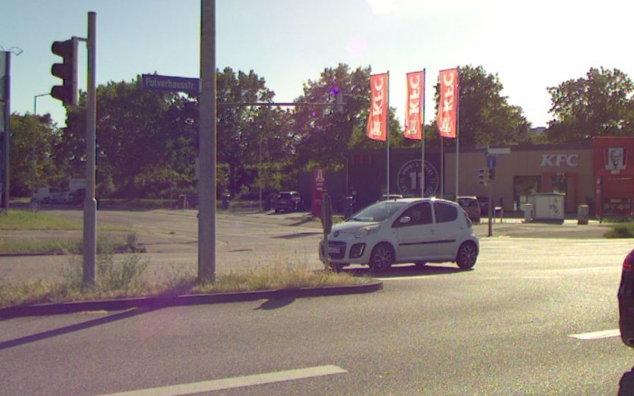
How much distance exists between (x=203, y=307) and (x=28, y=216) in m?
24.6

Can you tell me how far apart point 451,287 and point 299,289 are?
236 centimetres

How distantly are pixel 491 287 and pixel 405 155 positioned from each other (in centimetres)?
5506

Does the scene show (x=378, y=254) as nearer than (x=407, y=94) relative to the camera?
Yes

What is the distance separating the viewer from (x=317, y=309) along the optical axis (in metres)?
8.78

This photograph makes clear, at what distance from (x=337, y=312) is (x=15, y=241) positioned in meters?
15.0

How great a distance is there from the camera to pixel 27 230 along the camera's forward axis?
83.5ft

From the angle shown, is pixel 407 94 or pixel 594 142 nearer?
pixel 407 94

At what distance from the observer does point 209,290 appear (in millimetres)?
9632

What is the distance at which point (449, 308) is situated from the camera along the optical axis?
358 inches

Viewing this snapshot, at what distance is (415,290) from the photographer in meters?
10.6

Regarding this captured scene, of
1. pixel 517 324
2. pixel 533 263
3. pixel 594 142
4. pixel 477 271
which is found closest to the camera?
pixel 517 324

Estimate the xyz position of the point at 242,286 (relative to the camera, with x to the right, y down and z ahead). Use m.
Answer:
(-1.00, 1.12, 9.86)

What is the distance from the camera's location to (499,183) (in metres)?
64.1

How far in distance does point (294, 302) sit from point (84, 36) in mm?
4184

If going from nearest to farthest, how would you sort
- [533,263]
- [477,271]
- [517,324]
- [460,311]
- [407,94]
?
1. [517,324]
2. [460,311]
3. [477,271]
4. [533,263]
5. [407,94]

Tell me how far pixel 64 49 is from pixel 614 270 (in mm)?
6597

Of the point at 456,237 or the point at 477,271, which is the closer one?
the point at 477,271

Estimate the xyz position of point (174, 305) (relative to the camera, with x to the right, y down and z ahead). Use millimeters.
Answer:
(-1747, 1258, 9043)

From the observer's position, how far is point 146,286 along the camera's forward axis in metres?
9.33

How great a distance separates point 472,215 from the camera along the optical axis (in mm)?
16349

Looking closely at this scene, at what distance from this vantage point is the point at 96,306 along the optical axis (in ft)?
28.2

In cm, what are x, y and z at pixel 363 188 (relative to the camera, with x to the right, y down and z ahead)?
(396, -83, 6661)
